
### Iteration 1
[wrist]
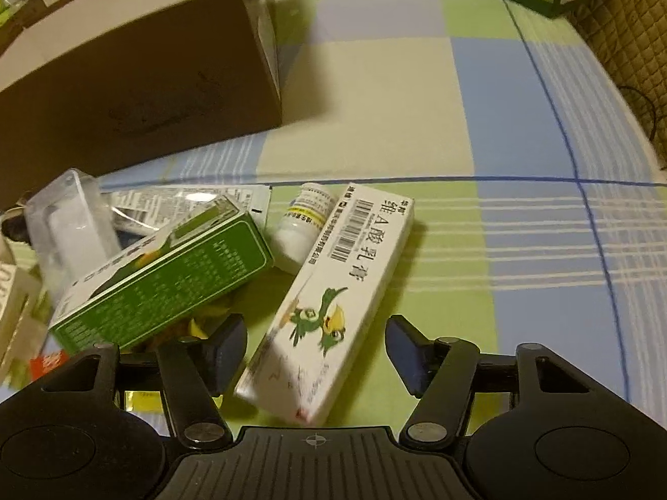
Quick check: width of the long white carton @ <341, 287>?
4.1 cm
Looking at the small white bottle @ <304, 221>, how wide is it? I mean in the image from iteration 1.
2.2 cm

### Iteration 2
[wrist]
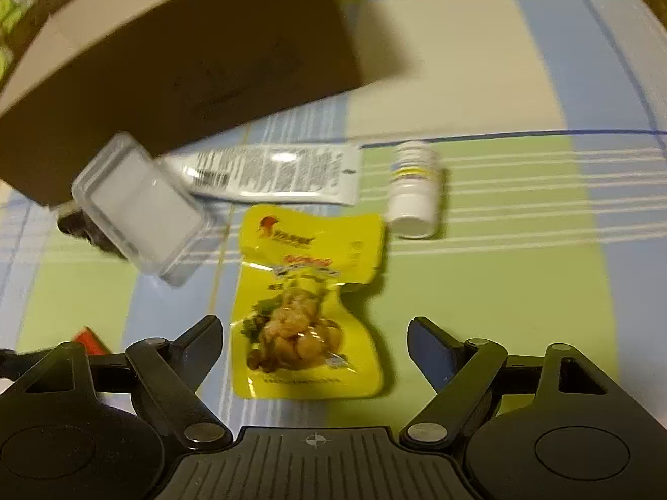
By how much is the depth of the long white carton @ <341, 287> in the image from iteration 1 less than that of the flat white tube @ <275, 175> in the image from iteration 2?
6.6 cm
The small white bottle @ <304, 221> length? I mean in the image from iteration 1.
5.1 cm
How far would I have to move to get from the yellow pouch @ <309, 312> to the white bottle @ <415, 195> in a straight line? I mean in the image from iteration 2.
7.7 cm
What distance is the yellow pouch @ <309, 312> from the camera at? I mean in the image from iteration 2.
17.8 cm
